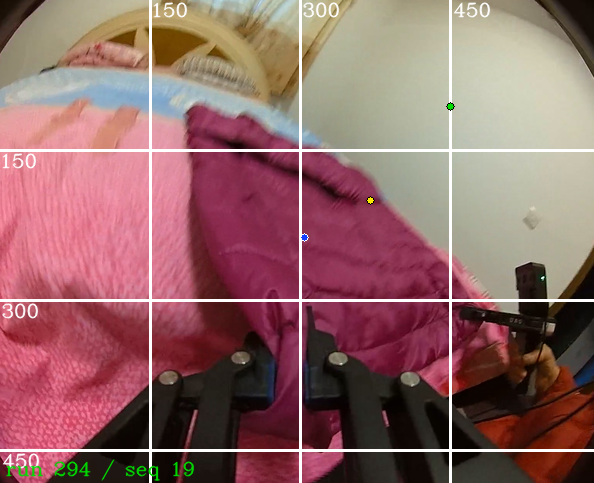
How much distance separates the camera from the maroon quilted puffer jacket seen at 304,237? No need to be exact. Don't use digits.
Twenty-three centimetres
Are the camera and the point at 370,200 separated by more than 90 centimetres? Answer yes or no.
No
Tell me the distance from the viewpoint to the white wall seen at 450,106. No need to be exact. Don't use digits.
One hundred sixteen centimetres
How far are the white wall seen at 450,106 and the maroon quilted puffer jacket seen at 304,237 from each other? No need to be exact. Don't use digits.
One hundred sixty-nine centimetres
